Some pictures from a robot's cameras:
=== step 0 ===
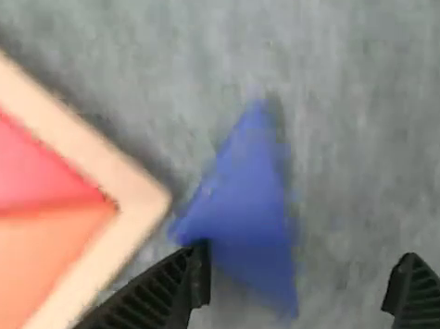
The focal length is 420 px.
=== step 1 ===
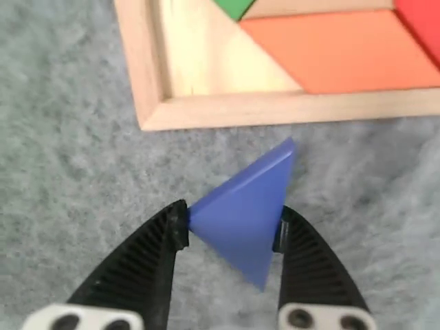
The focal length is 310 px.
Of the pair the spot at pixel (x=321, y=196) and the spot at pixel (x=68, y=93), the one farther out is the spot at pixel (x=321, y=196).
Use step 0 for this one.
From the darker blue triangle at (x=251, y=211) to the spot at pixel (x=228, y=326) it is 1.6 inches.
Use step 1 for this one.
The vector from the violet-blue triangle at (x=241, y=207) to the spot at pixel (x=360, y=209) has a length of 3.1 inches.
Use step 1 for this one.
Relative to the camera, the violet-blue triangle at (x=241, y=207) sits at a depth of 4.6 inches.
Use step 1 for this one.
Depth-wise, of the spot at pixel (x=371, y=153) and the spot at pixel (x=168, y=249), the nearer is the spot at pixel (x=168, y=249).
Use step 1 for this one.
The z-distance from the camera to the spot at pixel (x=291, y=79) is 4.9 inches.
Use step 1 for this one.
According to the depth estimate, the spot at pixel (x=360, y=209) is 6.3 inches from the camera.
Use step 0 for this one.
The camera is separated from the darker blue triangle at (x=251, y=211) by 5.1 inches.
